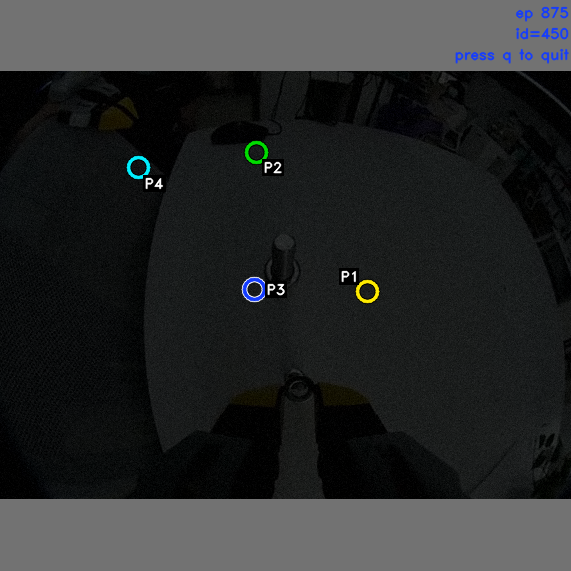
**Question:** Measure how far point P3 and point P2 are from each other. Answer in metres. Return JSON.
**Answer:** {"estimate_m": 0.264}

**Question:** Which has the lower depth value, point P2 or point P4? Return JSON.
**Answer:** {"estimate": "point P4"}

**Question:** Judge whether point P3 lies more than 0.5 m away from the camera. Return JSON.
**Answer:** {"estimate": false}

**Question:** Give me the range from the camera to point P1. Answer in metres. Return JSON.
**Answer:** {"estimate_m": 0.225}

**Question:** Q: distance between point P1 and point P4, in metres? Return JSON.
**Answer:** {"estimate_m": 0.382}

